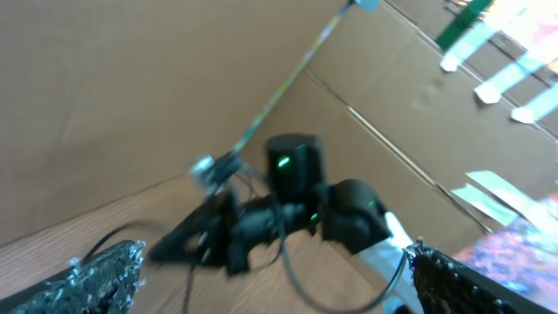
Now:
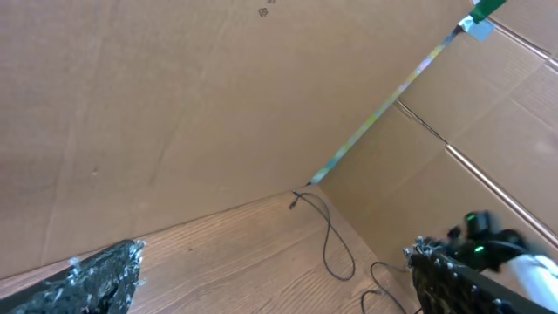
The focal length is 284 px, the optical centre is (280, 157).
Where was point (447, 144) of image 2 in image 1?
[348, 106]
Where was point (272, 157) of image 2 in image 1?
[188, 130]
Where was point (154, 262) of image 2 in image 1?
[68, 253]
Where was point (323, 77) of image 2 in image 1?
[232, 45]
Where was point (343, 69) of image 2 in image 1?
[251, 37]
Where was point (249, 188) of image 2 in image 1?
[168, 164]
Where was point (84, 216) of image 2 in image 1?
out of view
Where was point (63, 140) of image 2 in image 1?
out of view
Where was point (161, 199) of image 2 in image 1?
[66, 184]
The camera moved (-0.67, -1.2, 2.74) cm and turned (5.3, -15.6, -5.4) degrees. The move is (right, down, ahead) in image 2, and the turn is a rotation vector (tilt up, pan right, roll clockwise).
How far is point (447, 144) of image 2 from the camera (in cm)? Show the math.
In image 1: (348, 106)
Lens distortion: small
Corrected for the turn = (348, 106) rotated by (-5.3, 15.6, 5.4) degrees = (440, 140)
Shift in x = 440 - 447 = -7 px, too small to triangulate
Depth ≈ 84.1 cm
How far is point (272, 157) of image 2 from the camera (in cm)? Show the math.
In image 1: (188, 130)
Lens distortion: small
Corrected for the turn = (188, 130) rotated by (-5.3, 15.6, 5.4) degrees = (270, 153)
Shift in y = 153 - 157 = -4 px, too small to triangulate
Depth ≈ 73.5 cm
